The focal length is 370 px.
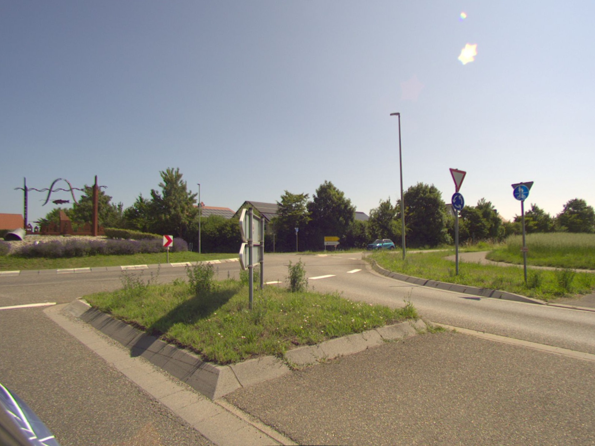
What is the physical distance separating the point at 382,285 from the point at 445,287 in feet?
5.77

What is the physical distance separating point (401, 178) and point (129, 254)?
14568 millimetres

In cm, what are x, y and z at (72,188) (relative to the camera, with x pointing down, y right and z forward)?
(-197, -1336, 2257)

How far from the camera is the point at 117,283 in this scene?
10343 millimetres

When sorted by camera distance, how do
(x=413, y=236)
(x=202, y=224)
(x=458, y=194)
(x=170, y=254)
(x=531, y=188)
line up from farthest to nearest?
(x=413, y=236), (x=202, y=224), (x=170, y=254), (x=458, y=194), (x=531, y=188)

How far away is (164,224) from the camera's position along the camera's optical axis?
4680 cm

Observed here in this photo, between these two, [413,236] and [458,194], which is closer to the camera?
[458,194]

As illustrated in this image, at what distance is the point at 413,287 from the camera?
416 inches

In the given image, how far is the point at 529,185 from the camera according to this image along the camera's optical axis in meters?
9.80

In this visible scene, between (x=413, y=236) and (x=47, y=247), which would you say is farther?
(x=413, y=236)

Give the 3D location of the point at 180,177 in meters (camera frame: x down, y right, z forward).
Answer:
(-5.55, -14.67, 47.13)

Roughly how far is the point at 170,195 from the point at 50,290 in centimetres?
3995

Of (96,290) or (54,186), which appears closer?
(96,290)

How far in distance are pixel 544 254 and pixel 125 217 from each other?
167ft

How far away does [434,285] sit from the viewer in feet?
35.7

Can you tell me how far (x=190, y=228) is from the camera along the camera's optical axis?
49396 millimetres

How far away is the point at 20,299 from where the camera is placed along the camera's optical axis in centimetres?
796

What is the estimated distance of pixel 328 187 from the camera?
49503 millimetres

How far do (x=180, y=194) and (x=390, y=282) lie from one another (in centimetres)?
4114

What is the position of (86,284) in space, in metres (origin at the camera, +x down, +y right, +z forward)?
(1.62, -5.74, 10.36)

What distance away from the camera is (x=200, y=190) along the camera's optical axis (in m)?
42.8

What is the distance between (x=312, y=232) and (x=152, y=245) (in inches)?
1196

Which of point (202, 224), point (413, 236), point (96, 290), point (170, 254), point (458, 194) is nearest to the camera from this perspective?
point (96, 290)
